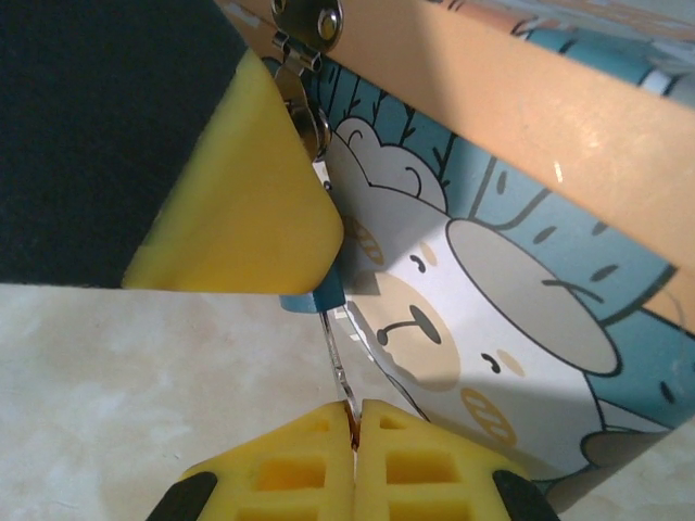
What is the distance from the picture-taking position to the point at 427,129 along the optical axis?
0.214 ft

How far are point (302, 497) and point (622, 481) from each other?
12.1 cm

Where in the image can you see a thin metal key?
(333, 345)

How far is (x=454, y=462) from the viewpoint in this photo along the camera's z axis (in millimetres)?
67

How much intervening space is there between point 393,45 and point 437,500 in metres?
0.07

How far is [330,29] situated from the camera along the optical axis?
0.241 feet

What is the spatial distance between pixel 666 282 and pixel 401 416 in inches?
2.07

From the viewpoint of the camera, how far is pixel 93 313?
0.595 feet

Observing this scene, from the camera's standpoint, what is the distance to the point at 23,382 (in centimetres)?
16.7

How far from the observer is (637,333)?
52 mm

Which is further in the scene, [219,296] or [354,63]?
[219,296]

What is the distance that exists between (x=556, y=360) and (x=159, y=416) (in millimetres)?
143

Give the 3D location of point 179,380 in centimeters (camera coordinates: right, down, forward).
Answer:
(-6.4, 4.4, 16.1)

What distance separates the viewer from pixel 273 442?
74 millimetres

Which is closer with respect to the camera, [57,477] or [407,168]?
[407,168]

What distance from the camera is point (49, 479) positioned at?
147 mm

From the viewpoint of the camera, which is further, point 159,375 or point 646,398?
point 159,375

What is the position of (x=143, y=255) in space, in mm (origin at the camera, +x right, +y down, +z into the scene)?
(-25, -1, 52)
